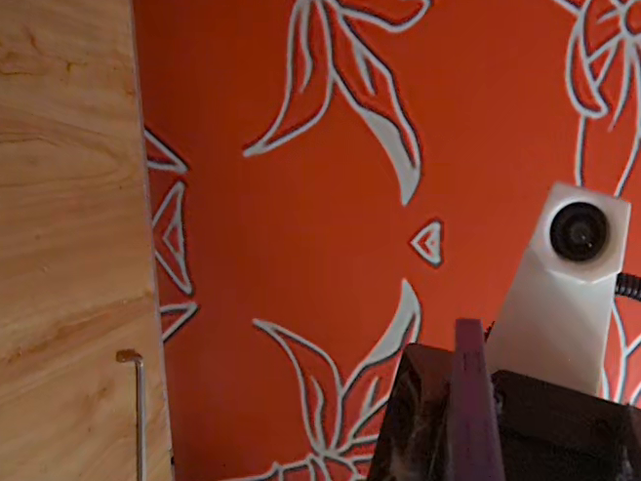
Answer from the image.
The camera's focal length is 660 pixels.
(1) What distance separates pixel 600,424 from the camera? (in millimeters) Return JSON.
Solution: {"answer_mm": 218}
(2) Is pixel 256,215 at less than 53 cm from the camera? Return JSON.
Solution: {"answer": false}
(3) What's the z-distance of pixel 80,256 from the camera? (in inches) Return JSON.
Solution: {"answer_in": 20.7}
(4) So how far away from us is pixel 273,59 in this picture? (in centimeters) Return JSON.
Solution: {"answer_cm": 68.4}
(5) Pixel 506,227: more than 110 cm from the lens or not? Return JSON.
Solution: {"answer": false}
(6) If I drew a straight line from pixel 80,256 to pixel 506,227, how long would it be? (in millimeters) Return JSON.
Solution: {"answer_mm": 384}
